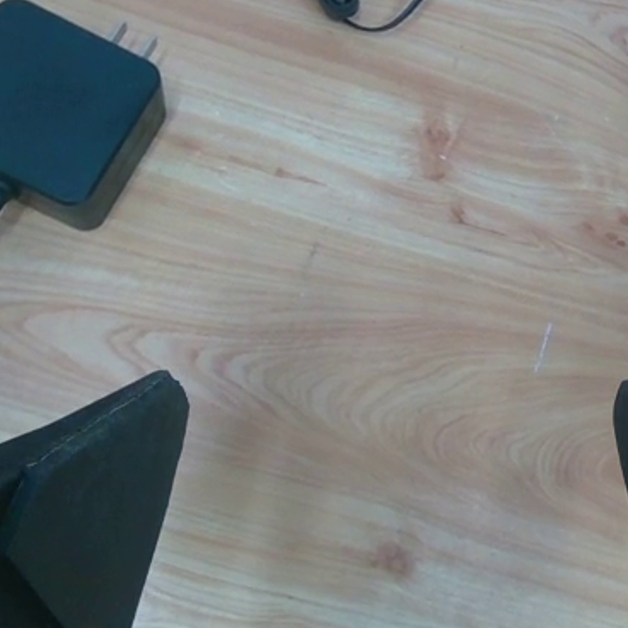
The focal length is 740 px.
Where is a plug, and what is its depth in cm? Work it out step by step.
Location: (43, 115)
Opposite edges: (10, 184), (83, 29)
Apparent size = √((83 − 10)² + (184 − 29)²) = 171 px
Actual size ≈ 6.2 cm
Depth = focal length × actual size / apparent size = 740 × 6.2 / 171 = 26.8 cm
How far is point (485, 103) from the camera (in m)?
0.329
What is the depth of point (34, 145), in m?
0.249
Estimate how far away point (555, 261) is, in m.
0.319
